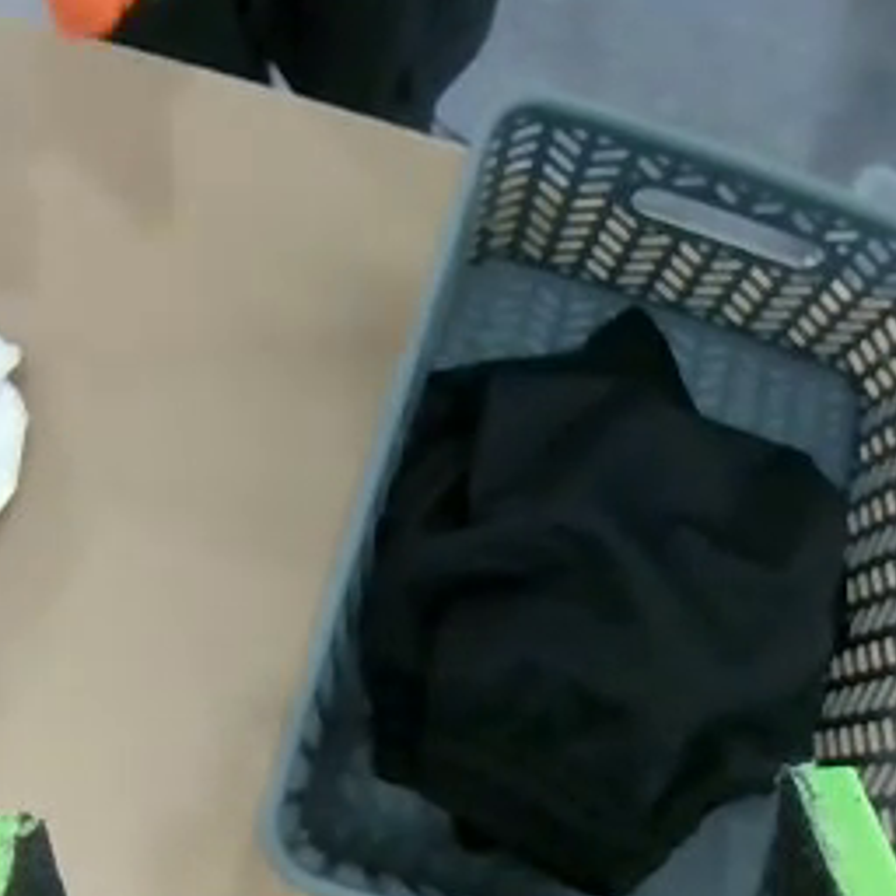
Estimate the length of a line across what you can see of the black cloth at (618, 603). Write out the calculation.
Actual size ≈ 16.1 cm
Edge pixels: (376, 553), (832, 648)
Size in pixels = √((832 - 376)² + (648 - 553)²) = 466 px
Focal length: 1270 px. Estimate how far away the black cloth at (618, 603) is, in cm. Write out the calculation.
Distance = focal length · actual size / size in pixels = 1270 · 16.1 / 466 = 43.9 cm
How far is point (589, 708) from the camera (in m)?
0.399
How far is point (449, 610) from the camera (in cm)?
42.6
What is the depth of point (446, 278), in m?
0.445
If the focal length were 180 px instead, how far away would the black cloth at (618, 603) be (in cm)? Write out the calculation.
Distance = focal length · actual size / size in pixels = 180 · 16.1 / 466 = 6.2 cm
